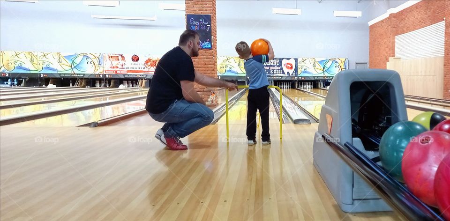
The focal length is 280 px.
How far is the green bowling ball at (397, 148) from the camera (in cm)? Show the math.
Edge pixels: (416, 122), (390, 175)
Physical span ≈ 20.5 cm
Apparent span = sqrt((416 - 390)^2 + (175 - 122)^2) = 59 px
Depth = focal length * physical span / apparent span = 280 * 20.5 / 59 = 97.3 cm
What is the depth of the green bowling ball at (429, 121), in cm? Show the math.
Edge pixels: (412, 119), (445, 119)
Physical span ≈ 14.9 cm
Apparent span = 445 - 412 = 33 px
Depth = focal length * physical span / apparent span = 280 * 14.9 / 33 = 126.4 cm
